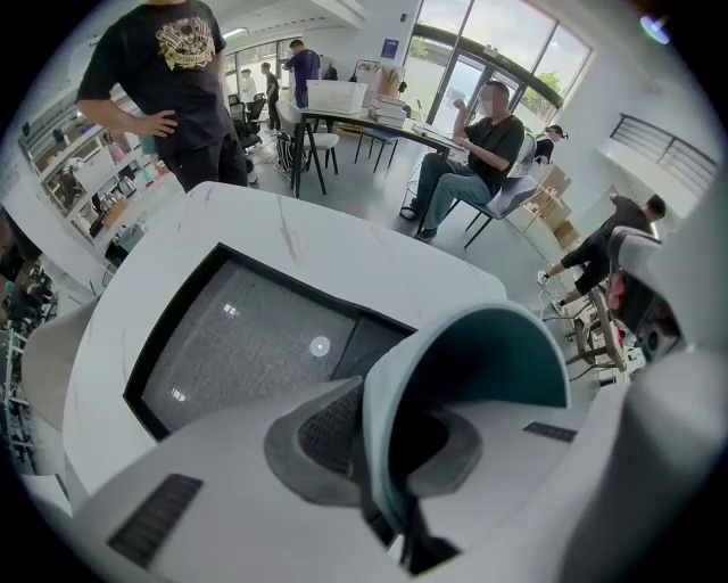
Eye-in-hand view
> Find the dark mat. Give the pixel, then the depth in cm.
240,343, 15.6 cm
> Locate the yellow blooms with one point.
no yellow blooms visible
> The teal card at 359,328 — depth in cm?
not visible
